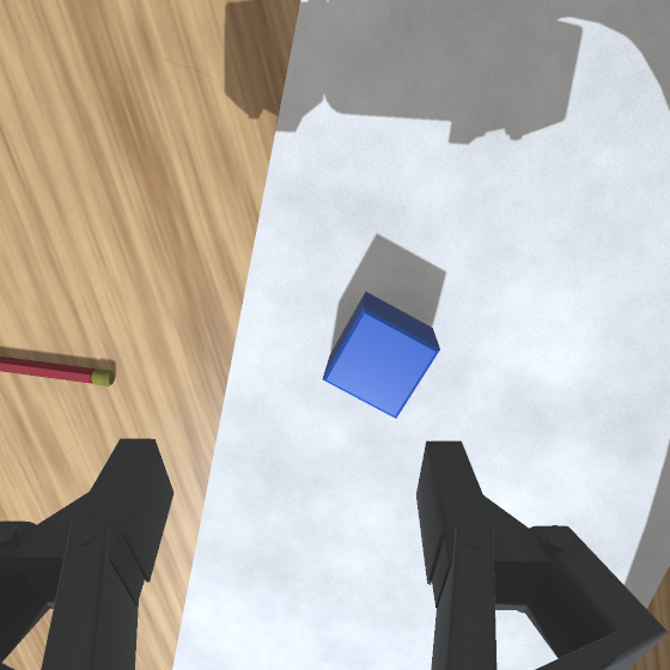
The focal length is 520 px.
the pencil located at (58, 371) to the cube located at (382, 355) straight line	16cm.
sensor-to-pencil located at (58, 371) distance	25cm.
estimated 3D distance, the spot at (379, 59) to the spot at (31, 517)	29cm.
the cube located at (382, 355) camera range	21cm.
direct distance the spot at (32, 68)–the spot at (223, 133)	9cm.
the spot at (223, 133) camera range	22cm.
the spot at (244, 492)-the spot at (32, 68) closer to camera	The spot at (32, 68).
